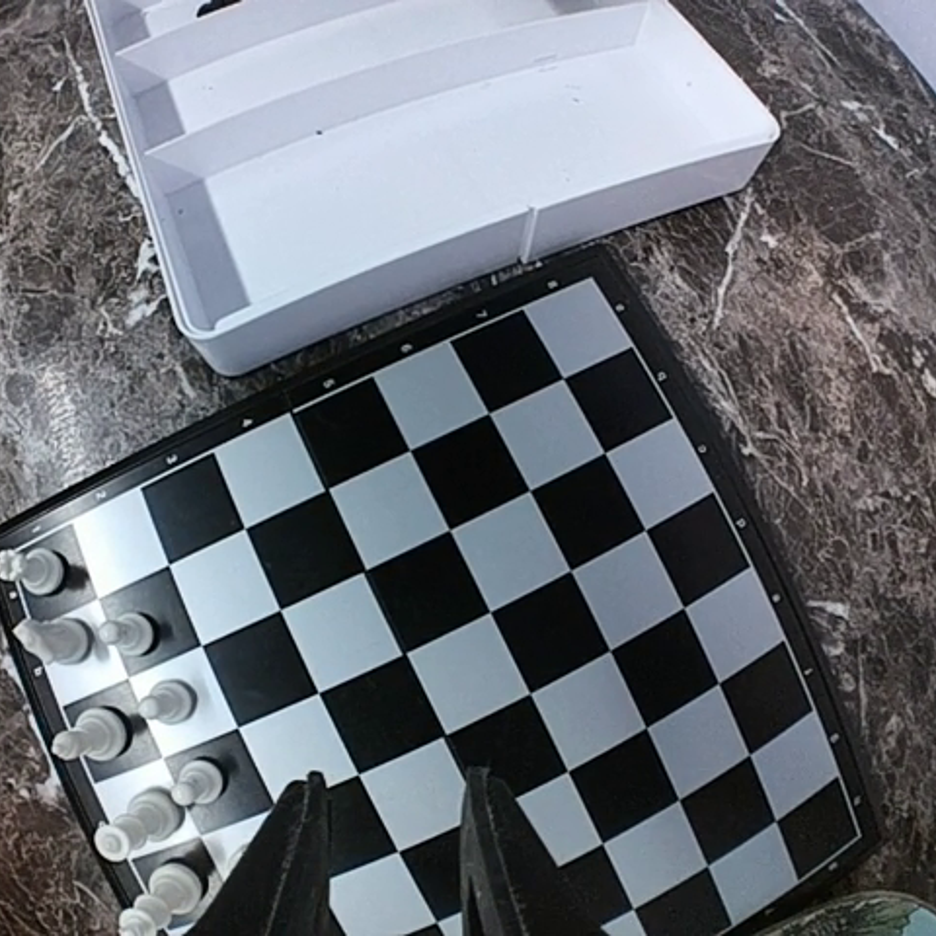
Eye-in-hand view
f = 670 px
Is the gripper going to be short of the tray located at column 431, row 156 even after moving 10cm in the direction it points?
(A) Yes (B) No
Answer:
A
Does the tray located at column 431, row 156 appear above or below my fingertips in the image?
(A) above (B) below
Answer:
A
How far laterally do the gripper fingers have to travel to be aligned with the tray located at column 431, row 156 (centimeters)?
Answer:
right: 1.6cm
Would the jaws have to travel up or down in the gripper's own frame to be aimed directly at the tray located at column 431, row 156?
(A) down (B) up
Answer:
B
